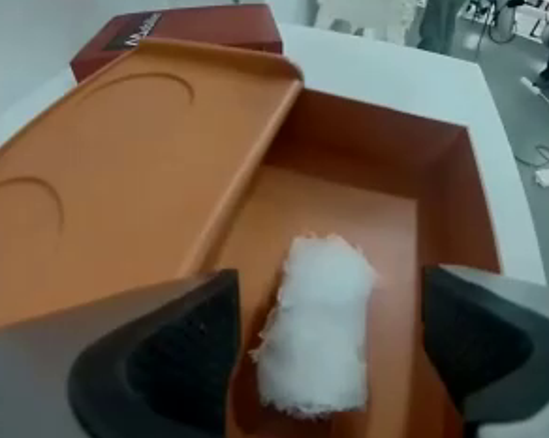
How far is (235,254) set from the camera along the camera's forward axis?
0.574 feet

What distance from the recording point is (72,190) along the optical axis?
124mm

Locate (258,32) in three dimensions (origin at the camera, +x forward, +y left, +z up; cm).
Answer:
(29.5, 2.7, 22.0)

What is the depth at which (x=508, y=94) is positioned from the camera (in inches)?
60.05

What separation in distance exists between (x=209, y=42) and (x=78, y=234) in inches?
10.34

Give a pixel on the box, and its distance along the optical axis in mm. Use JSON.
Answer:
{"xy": [380, 164], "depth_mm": 201}

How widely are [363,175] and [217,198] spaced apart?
119mm

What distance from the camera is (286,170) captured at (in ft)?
0.675

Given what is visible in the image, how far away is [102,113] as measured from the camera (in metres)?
0.153

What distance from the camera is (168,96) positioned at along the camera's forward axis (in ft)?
0.526

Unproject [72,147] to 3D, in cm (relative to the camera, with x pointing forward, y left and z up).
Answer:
(13.9, 11.0, 3.2)

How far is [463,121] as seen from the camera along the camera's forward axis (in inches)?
9.55

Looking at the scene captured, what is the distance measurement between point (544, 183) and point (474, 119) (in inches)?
55.85

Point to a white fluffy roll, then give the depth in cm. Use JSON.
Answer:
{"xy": [313, 324], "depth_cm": 11.0}

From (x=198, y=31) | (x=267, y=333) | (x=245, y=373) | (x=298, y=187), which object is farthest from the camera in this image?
(x=198, y=31)

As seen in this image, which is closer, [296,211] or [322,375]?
[322,375]

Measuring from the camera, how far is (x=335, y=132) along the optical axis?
0.193 metres

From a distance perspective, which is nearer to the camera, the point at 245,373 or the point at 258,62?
the point at 245,373

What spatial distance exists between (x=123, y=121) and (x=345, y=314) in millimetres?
150
